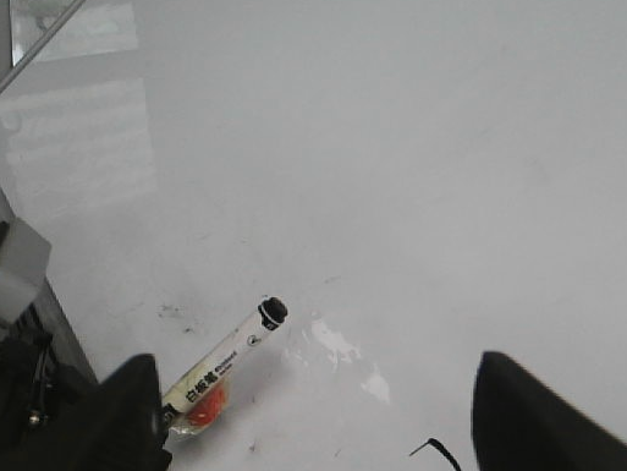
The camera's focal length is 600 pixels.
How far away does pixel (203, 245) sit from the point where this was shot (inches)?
17.4 in

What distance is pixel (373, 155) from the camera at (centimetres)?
39.8 cm

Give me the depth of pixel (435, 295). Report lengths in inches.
13.0 in

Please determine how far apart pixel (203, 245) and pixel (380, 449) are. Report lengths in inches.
8.1 in

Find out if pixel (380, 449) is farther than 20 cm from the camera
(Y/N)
Y

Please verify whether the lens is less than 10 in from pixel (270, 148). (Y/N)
N

